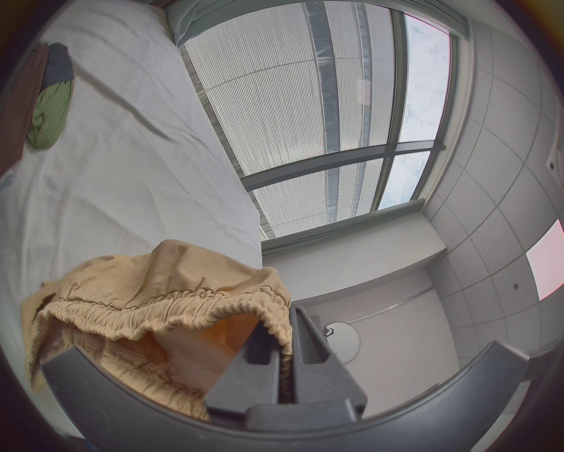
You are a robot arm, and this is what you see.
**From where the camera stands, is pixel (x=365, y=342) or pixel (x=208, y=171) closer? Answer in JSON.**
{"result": "pixel (x=208, y=171)"}

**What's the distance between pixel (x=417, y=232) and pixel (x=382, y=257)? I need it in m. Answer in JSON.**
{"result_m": 0.79}

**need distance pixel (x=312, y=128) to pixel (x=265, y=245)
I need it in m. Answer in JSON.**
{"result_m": 1.51}

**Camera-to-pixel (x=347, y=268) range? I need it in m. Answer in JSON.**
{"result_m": 1.87}

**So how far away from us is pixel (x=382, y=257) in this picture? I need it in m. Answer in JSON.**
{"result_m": 1.83}

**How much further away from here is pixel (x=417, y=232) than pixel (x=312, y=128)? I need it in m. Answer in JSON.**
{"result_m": 0.70}

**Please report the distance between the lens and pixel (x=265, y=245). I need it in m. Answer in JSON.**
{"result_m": 2.07}

